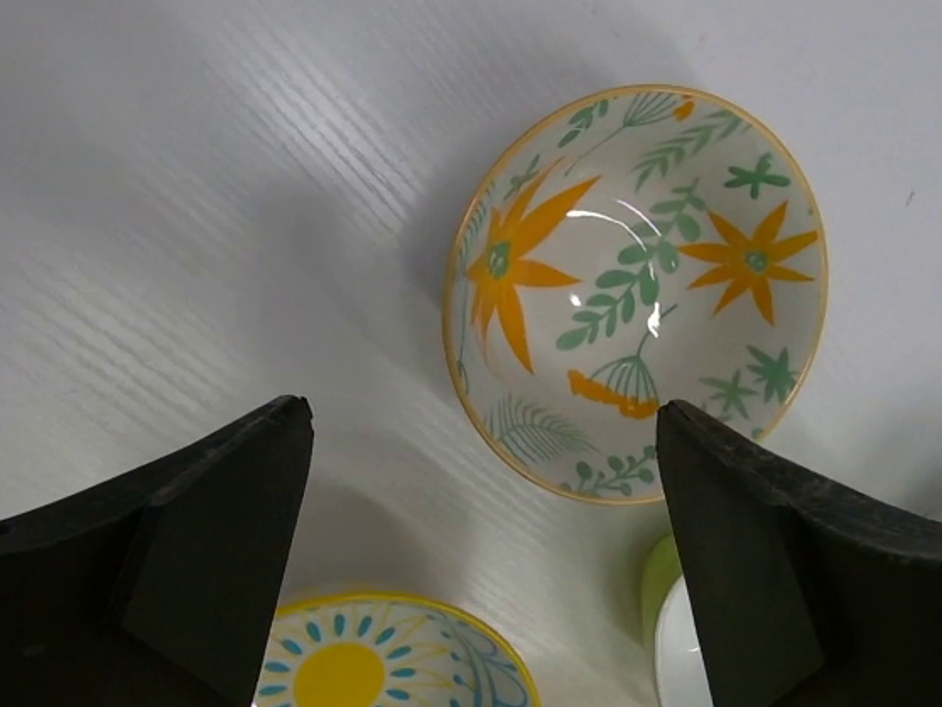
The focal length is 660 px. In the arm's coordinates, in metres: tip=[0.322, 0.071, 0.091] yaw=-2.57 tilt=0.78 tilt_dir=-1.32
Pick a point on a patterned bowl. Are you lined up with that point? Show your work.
Patterned bowl: pixel (362, 663)
Going straight down, the gripper lands at: (425, 353)
Offset right in the picture ~ -0.027 m
Offset up in the picture ~ -0.109 m
Picture right, in the arm's axes = (cos(yaw), sin(yaw)) = (cos(-2.57), sin(-2.57)) = (-0.841, -0.541)
Picture up, in the arm's axes = (-sin(yaw), cos(yaw)) = (0.541, -0.841)
Move = offset right * picture right + offset up * picture up = -0.027 * (-0.841, -0.541) + (-0.109) * (0.541, -0.841) = (-0.036, 0.106) m
New position = tip + move = (0.322, 0.071) + (-0.036, 0.106) = (0.286, 0.177) m
Length of the move = sqrt((-0.036)**2 + 0.106**2) = 0.112 m
Lined up (within 0.02 m)? 0.112 >= 0.02, so no
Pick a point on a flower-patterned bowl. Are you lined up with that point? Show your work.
Flower-patterned bowl: pixel (635, 267)
Going straight down, the gripper lands at: (425, 353)
Offset right in the picture ~ 0.076 m
Offset up in the picture ~ 0.027 m
Picture right, in the arm's axes = (cos(yaw), sin(yaw)) = (cos(-2.57), sin(-2.57)) = (-0.841, -0.541)
Picture up, in the arm's axes = (-sin(yaw), cos(yaw)) = (0.541, -0.841)
Move = offset right * picture right + offset up * picture up = 0.076 * (-0.841, -0.541) + 0.027 * (0.541, -0.841) = (-0.049, -0.064) m
New position = tip + move = (0.322, 0.071) + (-0.049, -0.064) = (0.273, 0.007) m
Length of the move = sqrt((-0.049)**2 + (-0.064)**2) = 0.081 m
Lined up (within 0.02 m)? 0.081 >= 0.02, so no
